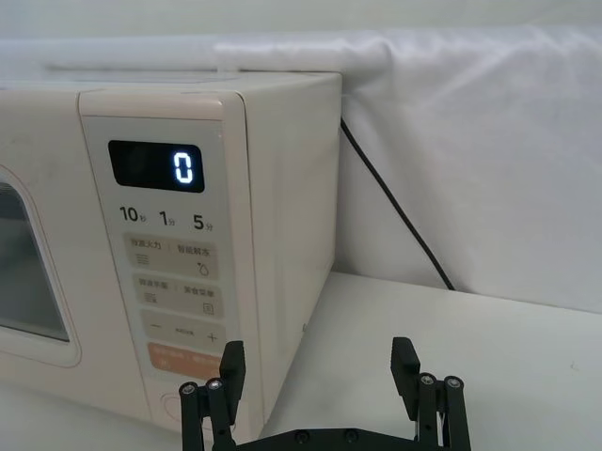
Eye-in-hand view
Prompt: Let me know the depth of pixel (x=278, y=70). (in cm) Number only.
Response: 42

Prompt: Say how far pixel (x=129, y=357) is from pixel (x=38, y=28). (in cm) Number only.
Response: 66

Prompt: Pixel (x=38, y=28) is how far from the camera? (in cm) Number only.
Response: 63

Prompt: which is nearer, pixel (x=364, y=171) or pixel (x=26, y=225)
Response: pixel (x=26, y=225)

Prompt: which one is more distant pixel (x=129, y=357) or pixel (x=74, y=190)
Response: pixel (x=129, y=357)

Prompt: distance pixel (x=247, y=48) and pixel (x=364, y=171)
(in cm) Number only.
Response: 19

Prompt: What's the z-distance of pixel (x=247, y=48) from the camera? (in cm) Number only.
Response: 42

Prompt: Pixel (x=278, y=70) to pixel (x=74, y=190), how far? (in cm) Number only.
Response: 28

